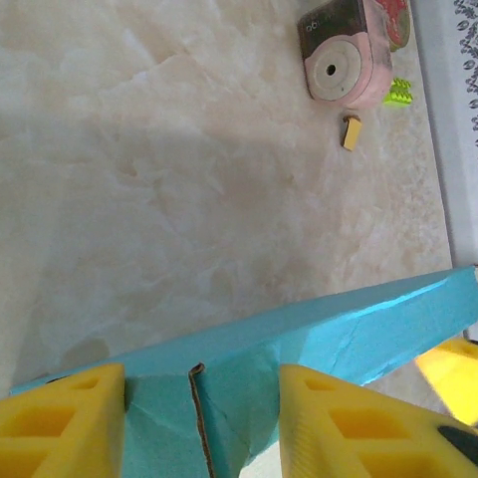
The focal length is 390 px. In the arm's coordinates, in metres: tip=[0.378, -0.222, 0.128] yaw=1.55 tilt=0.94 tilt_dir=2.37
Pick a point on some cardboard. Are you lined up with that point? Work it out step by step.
Cardboard: pixel (200, 420)
Going straight down, the gripper lands at: (200, 385)
Error right in the image ~ -0.010 m
Error up in the image ~ -0.005 m
Image right, in the arm's axes = (cos(yaw), sin(yaw)) = (cos(1.55), sin(1.55)) = (0.021, 1.000)
Image up, in the arm's axes = (-sin(yaw), cos(yaw)) = (-1.000, 0.021)
Move = error right * image right + error up * image up = -0.010 * (0.021, 1.000) + (-0.005) * (-1.000, 0.021) = (0.005, -0.010) m
Target = tip + move = (0.378, -0.222) + (0.005, -0.010) = (0.383, -0.232) m
Length of the move = sqrt(0.005**2 + (-0.010)**2) = 0.011 m
Lined up (within 0.02 m)? 0.011 < 0.02, so yes
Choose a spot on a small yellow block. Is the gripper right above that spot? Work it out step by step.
Small yellow block: pixel (354, 128)
Going straight down, the gripper lands at: (200, 385)
Error right in the image ~ 0.290 m
Error up in the image ~ 0.196 m
Image right, in the arm's axes = (cos(yaw), sin(yaw)) = (cos(1.55), sin(1.55)) = (0.021, 1.000)
Image up, in the arm's axes = (-sin(yaw), cos(yaw)) = (-1.000, 0.021)
Move = error right * image right + error up * image up = 0.290 * (0.021, 1.000) + 0.196 * (-1.000, 0.021) = (-0.190, 0.294) m
Target = tip + move = (0.378, -0.222) + (-0.190, 0.294) = (0.188, 0.072) m
Length of the move = sqrt((-0.190)**2 + 0.294**2) = 0.350 m
Lined up (within 0.02 m)? 0.350 >= 0.02, so no
